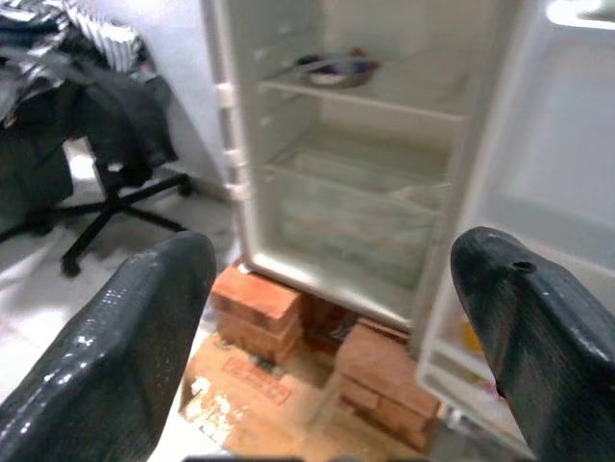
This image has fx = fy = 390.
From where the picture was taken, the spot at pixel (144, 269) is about 7 centimeters away.
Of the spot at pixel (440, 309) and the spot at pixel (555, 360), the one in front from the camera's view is the spot at pixel (555, 360).
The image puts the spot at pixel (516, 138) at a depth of 40 centimeters.
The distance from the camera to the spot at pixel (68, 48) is 102 centimeters.
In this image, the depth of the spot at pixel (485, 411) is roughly 56 centimeters.
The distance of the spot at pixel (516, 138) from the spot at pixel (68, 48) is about 111 centimeters.
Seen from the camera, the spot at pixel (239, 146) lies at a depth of 74 centimeters.
